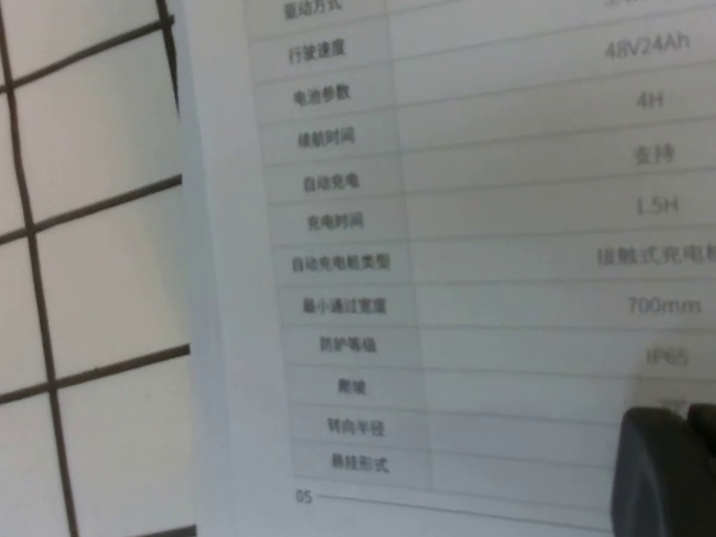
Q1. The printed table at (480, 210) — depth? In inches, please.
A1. 5.0 in.

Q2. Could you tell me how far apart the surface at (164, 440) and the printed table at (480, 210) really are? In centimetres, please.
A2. 15.8 cm.

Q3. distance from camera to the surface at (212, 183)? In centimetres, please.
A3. 15.1 cm.

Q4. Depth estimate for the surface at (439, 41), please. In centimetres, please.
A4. 13.0 cm.

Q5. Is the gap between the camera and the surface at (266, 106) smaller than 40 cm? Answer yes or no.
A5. Yes.

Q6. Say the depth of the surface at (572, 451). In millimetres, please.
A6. 123 mm.

